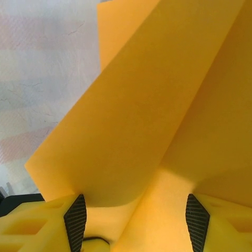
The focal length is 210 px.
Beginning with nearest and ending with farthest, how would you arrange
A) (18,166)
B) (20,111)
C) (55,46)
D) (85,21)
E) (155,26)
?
(155,26) < (85,21) < (55,46) < (20,111) < (18,166)

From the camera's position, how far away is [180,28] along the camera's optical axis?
0.217 feet

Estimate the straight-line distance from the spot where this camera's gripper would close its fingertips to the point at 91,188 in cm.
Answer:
2.1

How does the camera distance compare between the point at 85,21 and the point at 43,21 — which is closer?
the point at 85,21

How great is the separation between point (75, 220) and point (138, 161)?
3.4cm

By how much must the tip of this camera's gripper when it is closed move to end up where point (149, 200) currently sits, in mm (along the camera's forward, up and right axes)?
(20, -5, 8)

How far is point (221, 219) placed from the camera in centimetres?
6.5

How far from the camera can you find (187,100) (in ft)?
0.251

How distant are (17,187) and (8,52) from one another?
216mm

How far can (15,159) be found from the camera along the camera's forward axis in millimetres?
290

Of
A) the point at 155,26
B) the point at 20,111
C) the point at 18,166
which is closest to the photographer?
the point at 155,26

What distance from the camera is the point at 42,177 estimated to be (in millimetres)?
96

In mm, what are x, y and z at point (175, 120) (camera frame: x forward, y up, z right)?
(81, 2, 19)

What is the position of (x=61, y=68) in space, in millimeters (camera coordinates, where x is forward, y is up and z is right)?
(142, 40, -44)

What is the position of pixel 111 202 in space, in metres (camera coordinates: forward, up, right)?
(0.098, -0.036, -0.007)

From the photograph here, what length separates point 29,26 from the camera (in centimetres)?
15.8

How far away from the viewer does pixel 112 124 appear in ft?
0.266

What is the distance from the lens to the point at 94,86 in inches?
3.08

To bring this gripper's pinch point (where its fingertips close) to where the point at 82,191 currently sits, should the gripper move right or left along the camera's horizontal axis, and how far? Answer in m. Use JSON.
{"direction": "left", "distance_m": 0.025}

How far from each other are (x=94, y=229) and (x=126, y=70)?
3.55 inches

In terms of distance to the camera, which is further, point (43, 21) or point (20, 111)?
point (20, 111)

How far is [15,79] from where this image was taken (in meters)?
0.207

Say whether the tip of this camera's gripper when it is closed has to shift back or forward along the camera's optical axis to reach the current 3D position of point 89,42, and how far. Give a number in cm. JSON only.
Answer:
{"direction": "forward", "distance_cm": 2.2}

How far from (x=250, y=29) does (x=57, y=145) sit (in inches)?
3.19

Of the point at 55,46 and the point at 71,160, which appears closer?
the point at 71,160

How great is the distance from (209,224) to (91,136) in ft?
0.174
